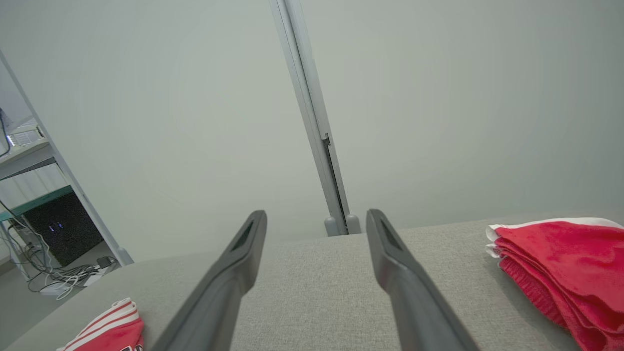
### The spot at column 124, row 71 — depth? In inches, please. Return JSON.
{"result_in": 29.8}

### Looking at this photo, what's the depth of the spot at column 264, row 99? In inches, please. Return JSON.
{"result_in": 27.5}

### Let me know the depth of the spot at column 366, row 105. In inches, please. Return JSON.
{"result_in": 25.5}

### What depth would a depth sensor at the camera report for the spot at column 392, row 288? In inches, please. Return JSON.
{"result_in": 3.0}

### What's nearer the camera in this picture, the spot at column 133, row 64 or the spot at column 432, row 260? Return JSON.
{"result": "spot at column 432, row 260"}

